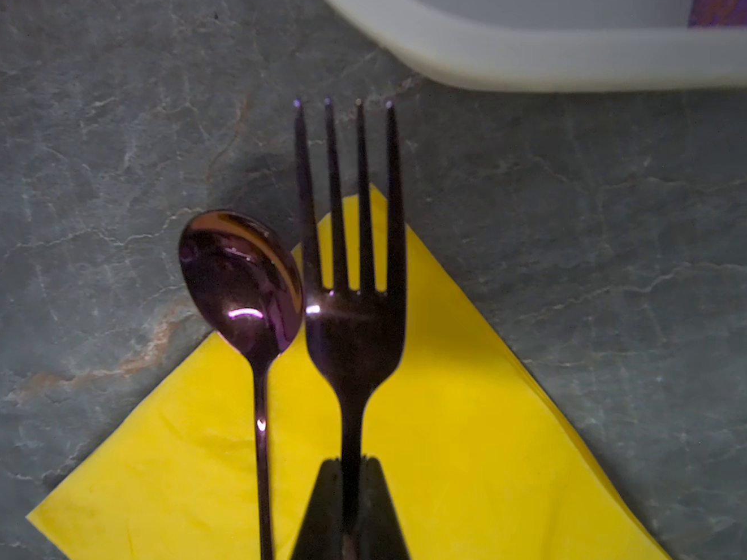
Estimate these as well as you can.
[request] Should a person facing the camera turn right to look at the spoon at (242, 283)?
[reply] yes
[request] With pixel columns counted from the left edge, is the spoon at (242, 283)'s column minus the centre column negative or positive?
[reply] negative
